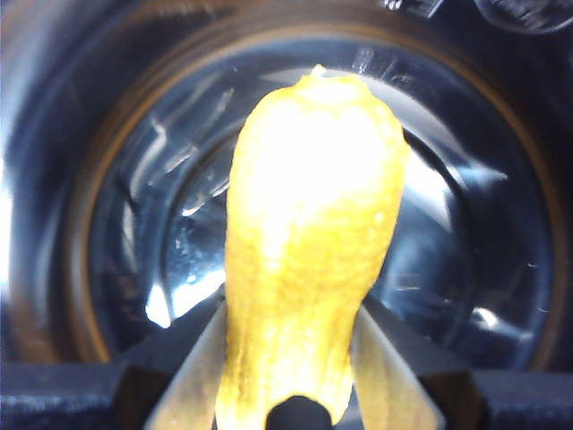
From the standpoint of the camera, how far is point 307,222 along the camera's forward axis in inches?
3.72

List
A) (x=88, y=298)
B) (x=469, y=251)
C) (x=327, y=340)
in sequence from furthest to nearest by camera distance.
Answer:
1. (x=469, y=251)
2. (x=88, y=298)
3. (x=327, y=340)

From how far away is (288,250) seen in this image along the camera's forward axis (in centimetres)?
9.7

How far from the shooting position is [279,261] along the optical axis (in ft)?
0.32

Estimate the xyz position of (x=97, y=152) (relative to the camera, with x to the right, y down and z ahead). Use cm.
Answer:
(-6.7, -2.1, 13.9)

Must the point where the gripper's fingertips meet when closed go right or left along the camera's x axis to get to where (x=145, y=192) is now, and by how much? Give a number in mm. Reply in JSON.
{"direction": "left", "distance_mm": 57}

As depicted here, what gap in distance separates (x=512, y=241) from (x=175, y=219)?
14.4 centimetres

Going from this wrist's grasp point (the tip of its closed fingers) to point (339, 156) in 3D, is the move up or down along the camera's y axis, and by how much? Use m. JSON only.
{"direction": "up", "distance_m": 0.039}

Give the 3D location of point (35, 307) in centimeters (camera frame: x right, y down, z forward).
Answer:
(-8.5, 3.1, 13.3)

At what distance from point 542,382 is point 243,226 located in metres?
0.07

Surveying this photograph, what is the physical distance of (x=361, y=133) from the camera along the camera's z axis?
94 millimetres

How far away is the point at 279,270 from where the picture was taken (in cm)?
9.8

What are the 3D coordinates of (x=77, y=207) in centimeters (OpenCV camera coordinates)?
(-7.5, -0.2, 14.1)

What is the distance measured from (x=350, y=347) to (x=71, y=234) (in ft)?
0.35

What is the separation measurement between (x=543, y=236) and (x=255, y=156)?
13.8cm

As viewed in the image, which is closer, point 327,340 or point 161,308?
point 327,340

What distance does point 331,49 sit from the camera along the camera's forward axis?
151 mm

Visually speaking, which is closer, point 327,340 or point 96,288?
point 327,340

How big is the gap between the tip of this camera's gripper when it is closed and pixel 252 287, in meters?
0.03

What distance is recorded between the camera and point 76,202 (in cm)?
14.0

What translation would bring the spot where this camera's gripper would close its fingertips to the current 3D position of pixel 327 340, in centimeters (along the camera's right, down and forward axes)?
(0.8, 0.3, -4.2)

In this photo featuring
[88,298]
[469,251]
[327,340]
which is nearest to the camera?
[327,340]

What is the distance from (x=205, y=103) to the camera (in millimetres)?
150

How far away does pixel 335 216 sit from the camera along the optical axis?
94 mm

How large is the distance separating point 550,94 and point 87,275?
177mm
